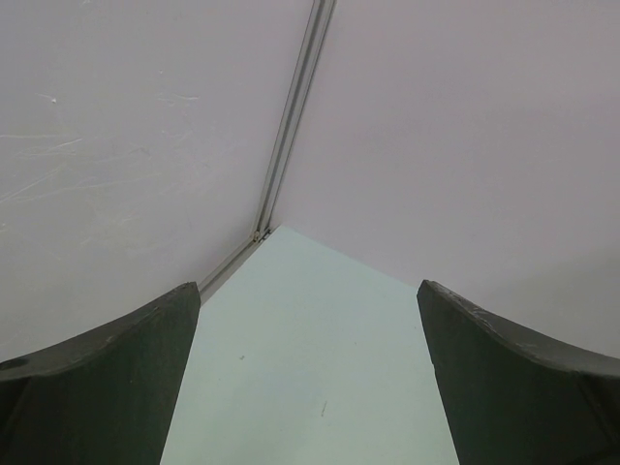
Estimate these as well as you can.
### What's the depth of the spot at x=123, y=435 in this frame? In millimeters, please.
Roughly 89 millimeters.

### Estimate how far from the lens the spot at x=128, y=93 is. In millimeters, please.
Roughly 360 millimeters.

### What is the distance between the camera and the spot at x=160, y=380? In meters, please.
Roughly 0.110 meters.

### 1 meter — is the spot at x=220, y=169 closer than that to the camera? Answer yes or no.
Yes.

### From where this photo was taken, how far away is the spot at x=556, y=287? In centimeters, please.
Roughly 74.4 centimeters.

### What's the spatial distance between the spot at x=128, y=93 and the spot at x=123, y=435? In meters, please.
Roughly 0.352 meters.

